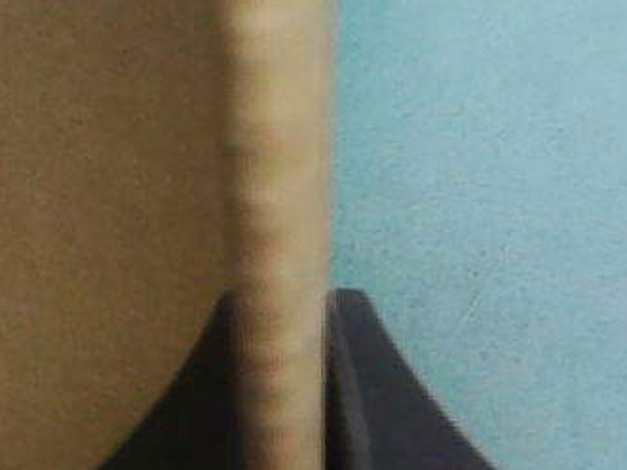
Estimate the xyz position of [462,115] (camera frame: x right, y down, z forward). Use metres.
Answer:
(0.069, -0.055, 0.433)

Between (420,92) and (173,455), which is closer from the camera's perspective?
(173,455)

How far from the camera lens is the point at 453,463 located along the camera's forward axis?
8.4 cm

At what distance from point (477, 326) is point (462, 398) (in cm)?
3.0

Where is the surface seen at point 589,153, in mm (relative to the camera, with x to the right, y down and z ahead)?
(123, -37, 422)

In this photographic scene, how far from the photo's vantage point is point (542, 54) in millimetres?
439

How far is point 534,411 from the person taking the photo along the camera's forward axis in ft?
1.282

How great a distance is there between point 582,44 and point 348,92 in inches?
4.40

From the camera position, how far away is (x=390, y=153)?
1.409 ft

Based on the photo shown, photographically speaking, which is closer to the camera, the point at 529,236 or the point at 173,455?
the point at 173,455

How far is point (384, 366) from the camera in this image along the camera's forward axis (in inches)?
3.98

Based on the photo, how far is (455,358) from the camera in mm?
399

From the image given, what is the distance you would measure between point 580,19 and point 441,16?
65mm

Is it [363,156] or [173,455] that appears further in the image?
[363,156]

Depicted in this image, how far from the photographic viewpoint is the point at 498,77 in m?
0.437

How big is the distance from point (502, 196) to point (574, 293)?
0.165 feet

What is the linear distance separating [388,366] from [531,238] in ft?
1.058

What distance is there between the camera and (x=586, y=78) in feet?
1.422

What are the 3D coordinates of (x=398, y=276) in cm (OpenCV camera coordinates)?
(3.6, 1.8, 41.2)

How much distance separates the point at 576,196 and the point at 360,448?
0.349 metres

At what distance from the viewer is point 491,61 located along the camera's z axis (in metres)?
0.440
